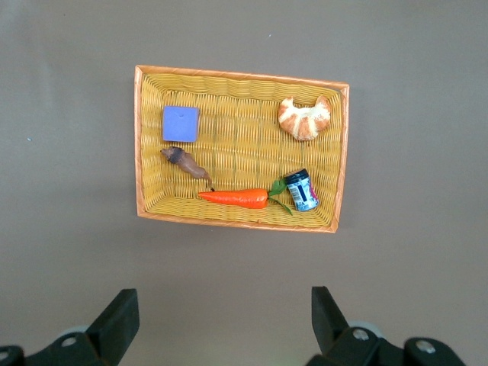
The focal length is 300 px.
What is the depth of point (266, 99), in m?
0.595
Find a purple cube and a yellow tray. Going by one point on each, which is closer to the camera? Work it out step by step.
Purple cube: pixel (180, 120), depth ≈ 54.0 cm
Yellow tray: pixel (245, 150), depth ≈ 61.5 cm
Compare the depths: 54.0 < 61.5
Closer: purple cube
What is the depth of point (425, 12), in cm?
58.1
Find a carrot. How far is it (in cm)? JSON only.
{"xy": [255, 197], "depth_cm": 59.5}
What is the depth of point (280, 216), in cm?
59.5
